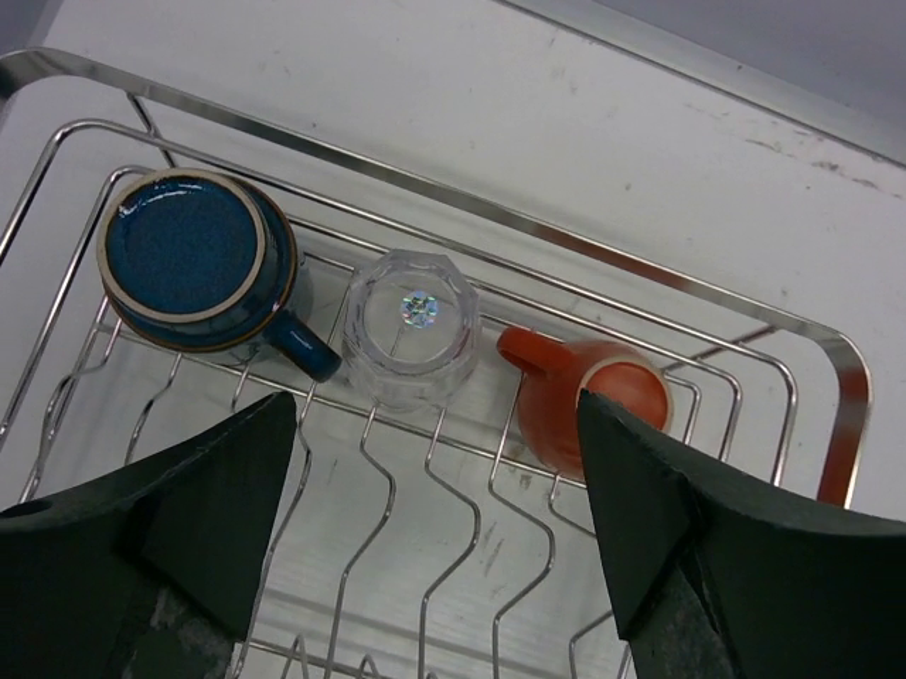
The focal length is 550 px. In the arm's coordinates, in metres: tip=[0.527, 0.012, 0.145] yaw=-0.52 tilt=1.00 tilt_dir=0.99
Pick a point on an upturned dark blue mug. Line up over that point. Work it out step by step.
Upturned dark blue mug: pixel (191, 262)
Where the gripper would land: (417, 433)
Gap right in the picture ≈ -0.074 m
Gap up in the picture ≈ 0.052 m
Picture right, in the arm's axes = (cos(yaw), sin(yaw)) = (cos(-0.52), sin(-0.52)) = (0.868, -0.497)
Picture up, in the arm's axes = (-sin(yaw), cos(yaw)) = (0.497, 0.868)
Move = gap right × picture right + gap up × picture up = -0.074 × (0.868, -0.497) + 0.052 × (0.497, 0.868) = (-0.038, 0.082) m
Target = tip + move = (0.527, 0.012) + (-0.038, 0.082) = (0.489, 0.094) m
Length of the move = √((-0.038)² + 0.082²) = 0.090 m
Lined up already (within 0.02 m)? 0.090 ≥ 0.02, so no
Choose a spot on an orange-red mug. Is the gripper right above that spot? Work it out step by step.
Orange-red mug: pixel (555, 410)
Where the gripper would land: (417, 433)
Gap right in the picture ≈ 0.052 m
Gap up in the picture ≈ 0.009 m
Picture right, in the arm's axes = (cos(yaw), sin(yaw)) = (cos(-0.52), sin(-0.52)) = (0.868, -0.497)
Picture up, in the arm's axes = (-sin(yaw), cos(yaw)) = (0.497, 0.868)
Move = gap right × picture right + gap up × picture up = 0.052 × (0.868, -0.497) + 0.009 × (0.497, 0.868) = (0.050, -0.018) m
Target = tip + move = (0.527, 0.012) + (0.050, -0.018) = (0.577, -0.006) m
Length of the move = √(0.050² + (-0.018)²) = 0.053 m
Lined up (within 0.02 m)? 0.053 ≥ 0.02, so no
